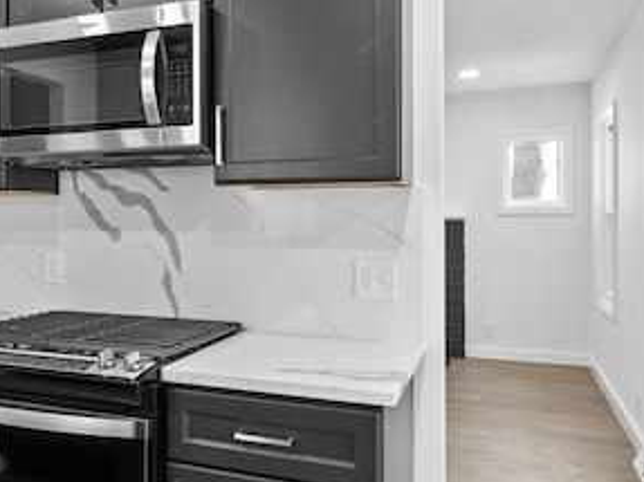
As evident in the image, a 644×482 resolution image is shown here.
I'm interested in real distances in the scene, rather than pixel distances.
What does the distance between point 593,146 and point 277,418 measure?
18.0 ft

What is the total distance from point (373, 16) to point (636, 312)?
3244mm

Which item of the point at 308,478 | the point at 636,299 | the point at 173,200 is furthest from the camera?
the point at 636,299

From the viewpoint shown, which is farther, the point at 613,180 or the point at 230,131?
the point at 613,180

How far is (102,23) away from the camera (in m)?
2.16

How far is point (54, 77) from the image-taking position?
88.6 inches

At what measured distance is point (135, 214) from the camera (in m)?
2.63

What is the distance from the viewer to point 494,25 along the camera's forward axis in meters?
4.68

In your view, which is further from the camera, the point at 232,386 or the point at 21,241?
the point at 21,241

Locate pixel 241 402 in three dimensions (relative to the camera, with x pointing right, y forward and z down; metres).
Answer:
(-0.20, 1.82, 0.40)

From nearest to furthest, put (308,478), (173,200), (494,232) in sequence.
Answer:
(308,478)
(173,200)
(494,232)

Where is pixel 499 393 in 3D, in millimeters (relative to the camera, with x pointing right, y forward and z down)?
(1256, 5793, 1117)

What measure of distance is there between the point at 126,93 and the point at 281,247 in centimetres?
73

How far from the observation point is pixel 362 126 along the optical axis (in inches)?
81.8

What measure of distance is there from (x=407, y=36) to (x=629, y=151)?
10.3 ft

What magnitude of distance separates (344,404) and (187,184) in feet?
3.66

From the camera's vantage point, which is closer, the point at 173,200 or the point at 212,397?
the point at 212,397

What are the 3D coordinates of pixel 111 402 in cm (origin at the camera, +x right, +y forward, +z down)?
(-54, 185, 42)

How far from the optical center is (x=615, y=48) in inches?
213

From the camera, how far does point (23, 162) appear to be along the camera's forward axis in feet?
7.92

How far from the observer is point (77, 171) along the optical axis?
2.68 meters

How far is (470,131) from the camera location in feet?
23.5

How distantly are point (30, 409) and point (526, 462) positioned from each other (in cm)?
306
